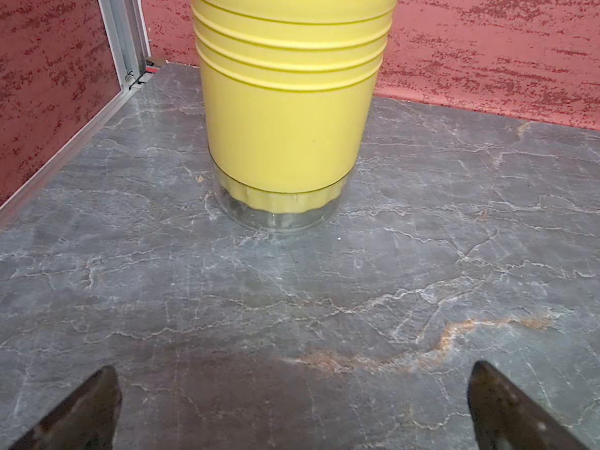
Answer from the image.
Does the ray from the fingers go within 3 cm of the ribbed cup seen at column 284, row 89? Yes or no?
No.
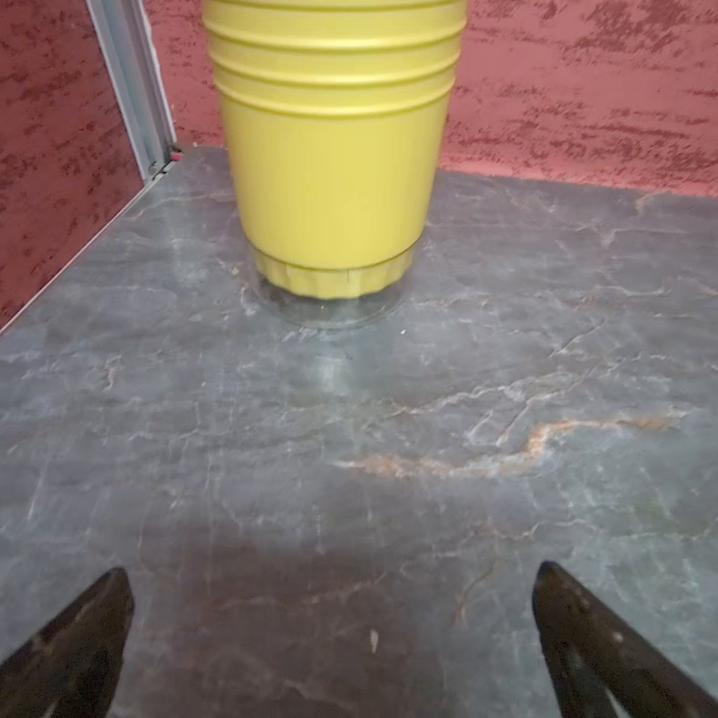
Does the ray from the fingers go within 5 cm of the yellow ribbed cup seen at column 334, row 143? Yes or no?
No.
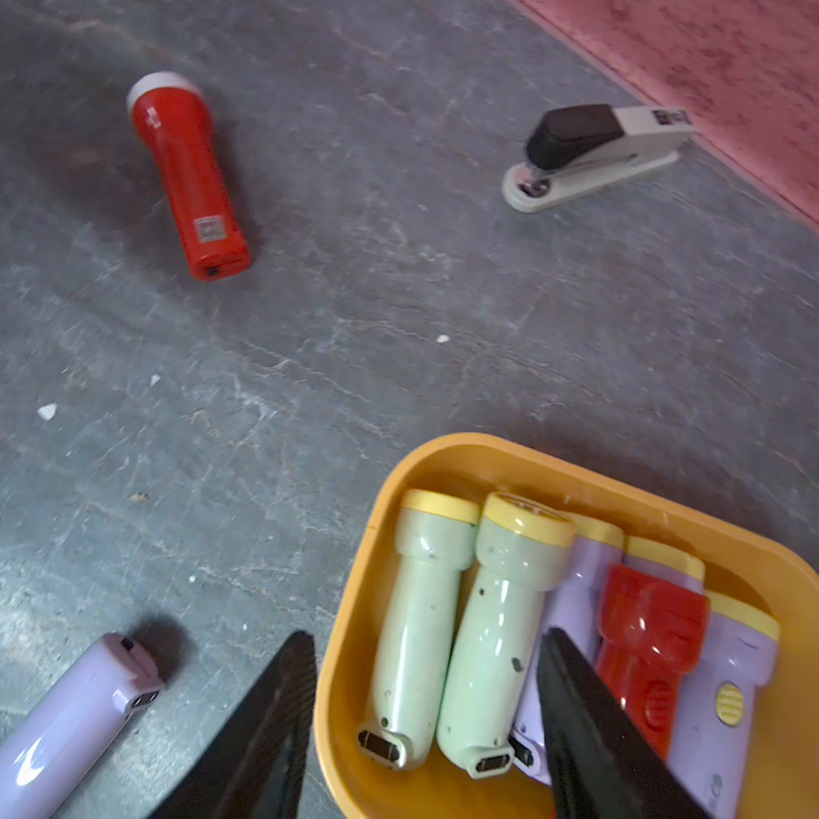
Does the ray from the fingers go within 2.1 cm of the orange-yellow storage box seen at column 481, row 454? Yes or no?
No.
